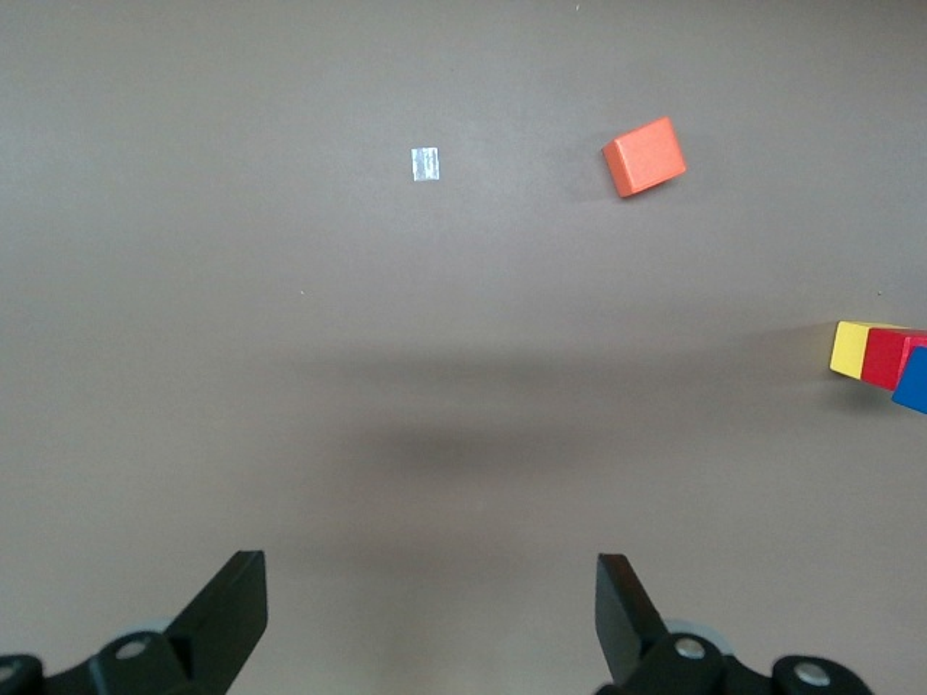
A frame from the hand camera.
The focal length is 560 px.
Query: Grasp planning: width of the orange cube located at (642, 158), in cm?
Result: 5.7 cm.
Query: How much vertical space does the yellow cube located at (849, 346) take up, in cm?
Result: 4.0 cm.
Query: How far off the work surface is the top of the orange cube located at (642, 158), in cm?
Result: 5.3 cm.
